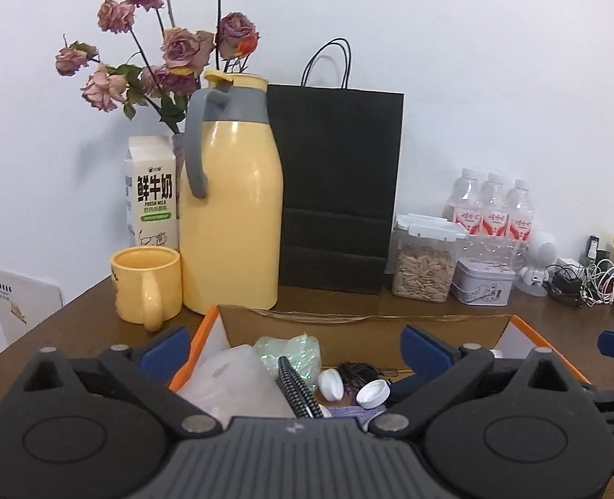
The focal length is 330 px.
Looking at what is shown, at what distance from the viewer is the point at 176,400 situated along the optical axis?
0.217 feet

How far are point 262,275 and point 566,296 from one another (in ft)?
2.052

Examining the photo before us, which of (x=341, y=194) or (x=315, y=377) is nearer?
(x=315, y=377)

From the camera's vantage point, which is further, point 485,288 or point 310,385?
point 485,288

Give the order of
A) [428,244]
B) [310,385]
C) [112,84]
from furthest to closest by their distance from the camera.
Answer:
[428,244], [112,84], [310,385]

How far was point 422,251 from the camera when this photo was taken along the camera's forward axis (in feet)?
1.638

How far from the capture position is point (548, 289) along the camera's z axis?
0.572 m

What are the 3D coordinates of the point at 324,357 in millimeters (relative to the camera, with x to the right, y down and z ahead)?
(17, 106, 314)

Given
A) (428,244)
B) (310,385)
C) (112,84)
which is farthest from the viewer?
(428,244)

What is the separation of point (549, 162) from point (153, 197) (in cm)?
76.7

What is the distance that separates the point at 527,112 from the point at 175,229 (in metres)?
0.718

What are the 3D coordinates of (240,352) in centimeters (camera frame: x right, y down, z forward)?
(-4.2, 6.6, 20.1)

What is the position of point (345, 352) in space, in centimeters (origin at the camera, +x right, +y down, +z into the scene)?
(3.8, 10.1, 31.5)

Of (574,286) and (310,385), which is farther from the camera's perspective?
(574,286)

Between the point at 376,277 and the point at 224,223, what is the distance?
265mm

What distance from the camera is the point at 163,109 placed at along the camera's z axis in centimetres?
46.9

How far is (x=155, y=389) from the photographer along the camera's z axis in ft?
0.227

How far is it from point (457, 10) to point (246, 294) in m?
0.667

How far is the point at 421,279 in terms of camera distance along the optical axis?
1.676 ft

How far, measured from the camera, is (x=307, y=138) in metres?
0.486

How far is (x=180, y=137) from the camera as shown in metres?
0.486

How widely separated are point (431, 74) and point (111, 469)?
26.55 inches

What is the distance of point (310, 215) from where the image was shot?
0.515 meters
